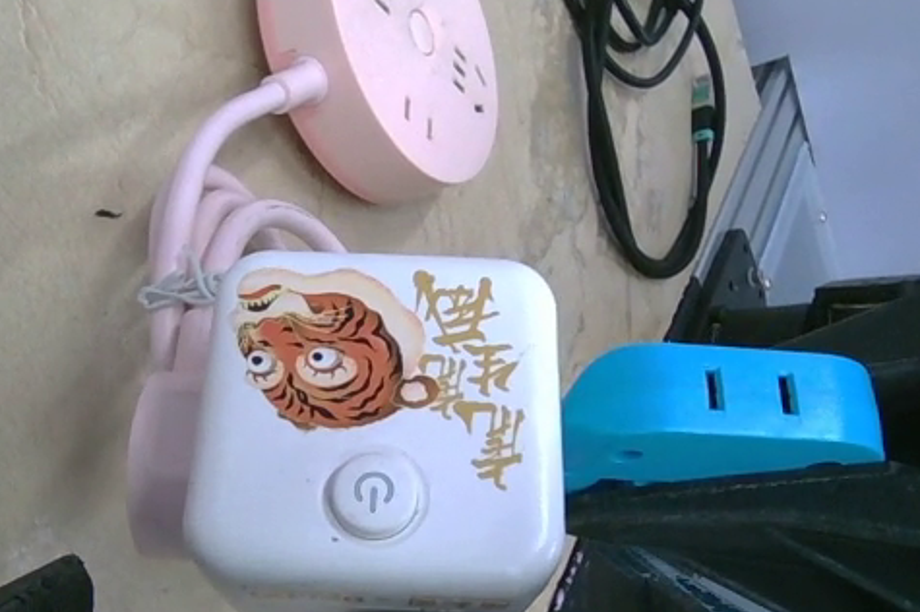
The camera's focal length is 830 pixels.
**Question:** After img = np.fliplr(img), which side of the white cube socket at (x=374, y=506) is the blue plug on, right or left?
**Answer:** left

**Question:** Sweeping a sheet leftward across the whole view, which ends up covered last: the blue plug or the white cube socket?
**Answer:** the white cube socket

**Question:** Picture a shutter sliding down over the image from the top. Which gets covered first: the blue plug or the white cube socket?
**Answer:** the blue plug

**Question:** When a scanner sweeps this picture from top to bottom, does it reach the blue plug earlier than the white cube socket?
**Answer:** yes

